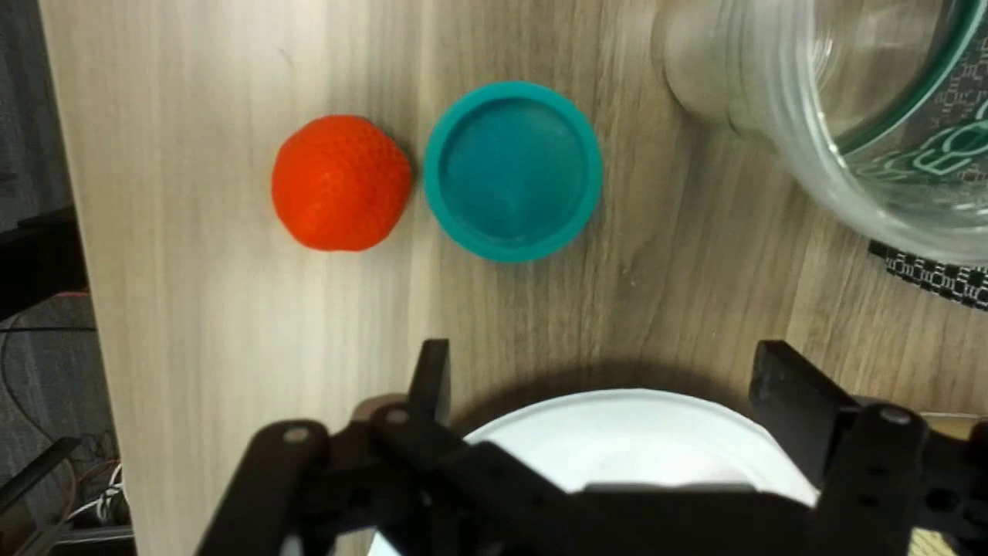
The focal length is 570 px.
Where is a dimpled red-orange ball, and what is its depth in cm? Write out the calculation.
Location: (341, 183)
Edges: (271, 183), (413, 183)
Size in the image = 413 - 271 = 142 px
Physical size ≈ 4.4 cm
Depth = focal length * physical size / size in the image = 570 * 4.4 / 142 = 17.7 cm
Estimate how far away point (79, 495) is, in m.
1.45
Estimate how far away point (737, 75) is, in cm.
18.0
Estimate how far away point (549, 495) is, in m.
0.09
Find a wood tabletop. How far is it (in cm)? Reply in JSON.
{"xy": [216, 325], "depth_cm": 22.4}
